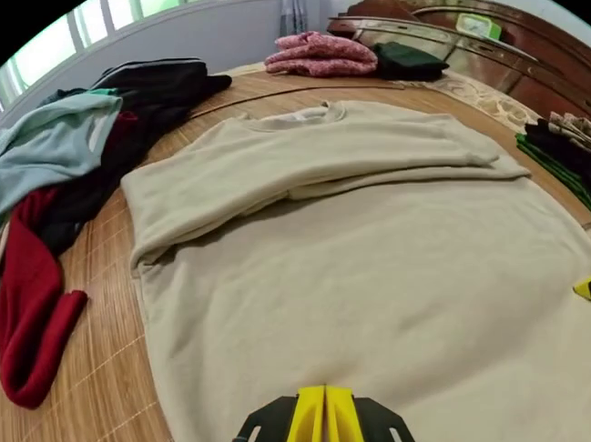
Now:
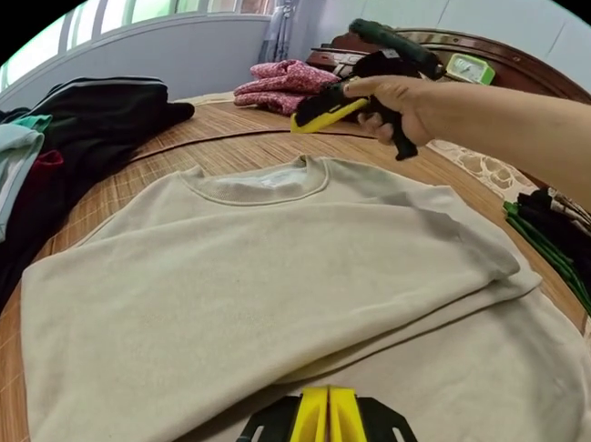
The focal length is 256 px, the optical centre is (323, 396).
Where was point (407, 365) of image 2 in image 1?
[394, 195]
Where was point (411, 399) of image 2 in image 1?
[396, 209]
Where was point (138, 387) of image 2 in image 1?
[219, 198]
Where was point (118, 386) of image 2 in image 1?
[206, 200]
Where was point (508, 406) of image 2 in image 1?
[485, 229]
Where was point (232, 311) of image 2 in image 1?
[277, 167]
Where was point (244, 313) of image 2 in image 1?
[284, 167]
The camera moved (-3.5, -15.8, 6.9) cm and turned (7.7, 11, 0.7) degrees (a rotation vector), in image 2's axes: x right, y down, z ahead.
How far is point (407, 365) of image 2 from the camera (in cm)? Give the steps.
In image 1: (394, 195)
Lens distortion: too large to triangulate
Depth ~ 18.3 cm
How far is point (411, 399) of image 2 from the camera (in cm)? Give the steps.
In image 1: (396, 209)
Lens distortion: too large to triangulate
Depth ~ 17.2 cm
